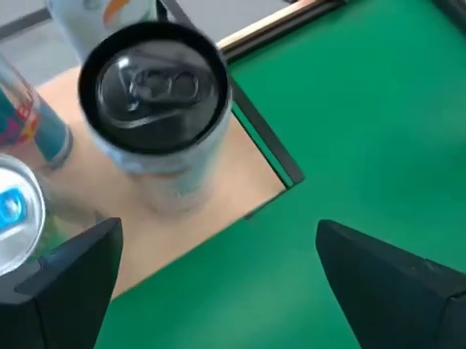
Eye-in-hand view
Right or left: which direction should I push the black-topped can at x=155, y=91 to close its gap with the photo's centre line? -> right
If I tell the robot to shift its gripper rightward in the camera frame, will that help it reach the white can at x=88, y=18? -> no
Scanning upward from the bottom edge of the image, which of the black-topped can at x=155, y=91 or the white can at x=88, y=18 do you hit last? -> the white can
